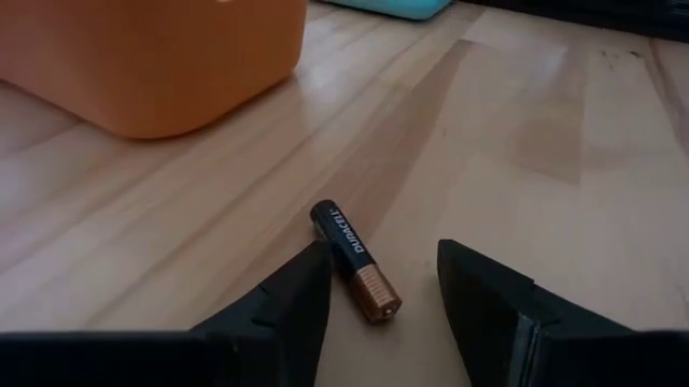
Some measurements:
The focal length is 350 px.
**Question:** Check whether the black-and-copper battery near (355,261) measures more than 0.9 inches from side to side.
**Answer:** No.

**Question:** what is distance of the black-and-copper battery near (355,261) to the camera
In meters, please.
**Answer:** The estimated depth of the black-and-copper battery near (355,261) from the camera is 0.099 meters.

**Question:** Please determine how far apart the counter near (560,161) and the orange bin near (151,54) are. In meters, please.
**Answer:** Taking depth into account, the counter near (560,161) and the orange bin near (151,54) are 0.171 meters apart.

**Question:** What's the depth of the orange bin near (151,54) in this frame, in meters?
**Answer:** The distance from the camera to the orange bin near (151,54) is 0.120 meters.

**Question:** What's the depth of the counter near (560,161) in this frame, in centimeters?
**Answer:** The camera sees the counter near (560,161) at a depth of 15.5 centimeters.

